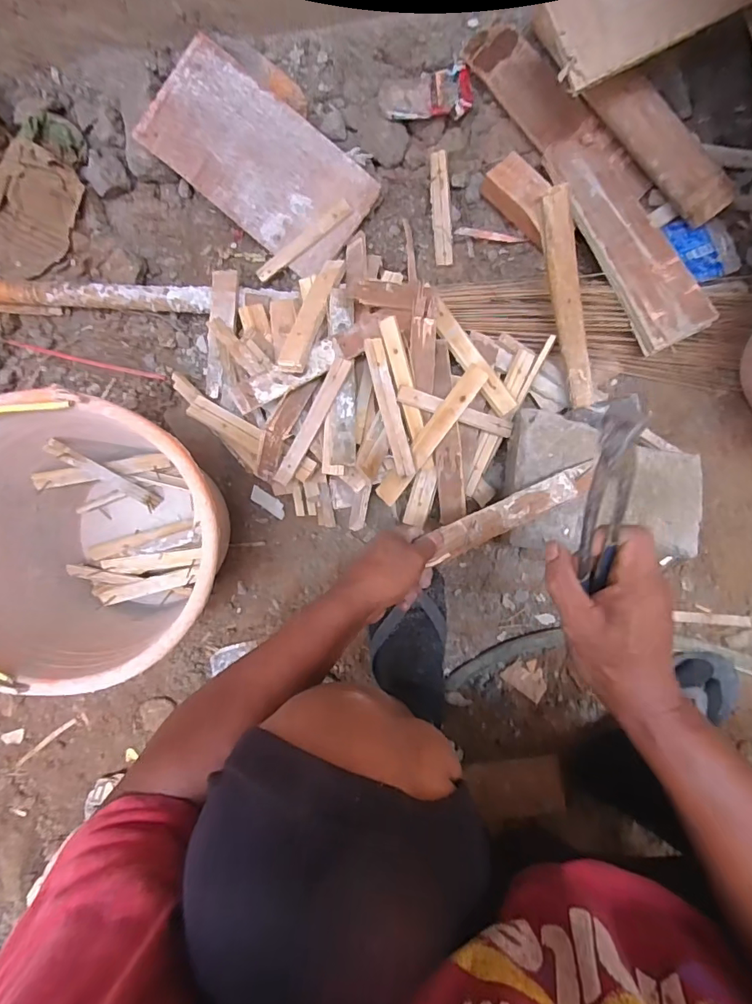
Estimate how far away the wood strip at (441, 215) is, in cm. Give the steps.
Opposite edges: (437, 150), (444, 267)
Actual size ~ 16.4 cm
Size in pixels = sqrt((444 - 437)**2 + (267 - 150)**2) = 117 px
Focal length ~ 480 px
Depth = focal length * actual size / size in pixels = 480 * 16.4 / 117 = 67.3 cm
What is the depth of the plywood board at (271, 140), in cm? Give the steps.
Opposite edges: (162, 85), (346, 243)
Actual size ~ 33.2 cm
Size in pixels = sqrt((346 - 162)**2 + (243 - 85)**2) = 243 px
Depth = focal length * actual size / size in pixels = 480 * 33.2 / 243 = 65.6 cm
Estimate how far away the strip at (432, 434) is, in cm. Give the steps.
Opposite edges: (482, 368), (382, 500)
Actual size ~ 20.4 cm
Size in pixels = sqrt((482 - 382)**2 + (500 - 368)**2) = 166 px
Depth = focal length * actual size / size in pixels = 480 * 20.4 / 166 = 59.0 cm
